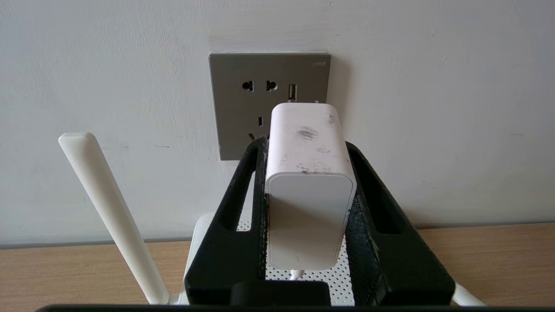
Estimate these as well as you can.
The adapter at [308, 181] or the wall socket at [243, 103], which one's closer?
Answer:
It's the adapter.
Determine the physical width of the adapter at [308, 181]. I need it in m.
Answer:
About 0.030 m.
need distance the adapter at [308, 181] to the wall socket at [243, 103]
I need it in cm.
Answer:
Roughly 13.5 cm.
